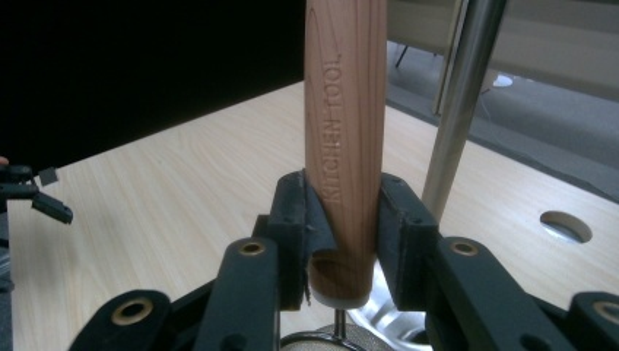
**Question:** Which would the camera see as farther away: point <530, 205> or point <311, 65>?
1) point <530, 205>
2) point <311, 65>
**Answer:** 1

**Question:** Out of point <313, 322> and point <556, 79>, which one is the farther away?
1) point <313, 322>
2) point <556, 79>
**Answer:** 2

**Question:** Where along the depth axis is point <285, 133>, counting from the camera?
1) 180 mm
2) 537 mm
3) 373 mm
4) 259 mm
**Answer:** 2

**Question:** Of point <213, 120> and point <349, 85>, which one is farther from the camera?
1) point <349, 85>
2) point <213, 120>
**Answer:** 2

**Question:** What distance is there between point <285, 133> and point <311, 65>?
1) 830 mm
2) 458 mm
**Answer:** 2

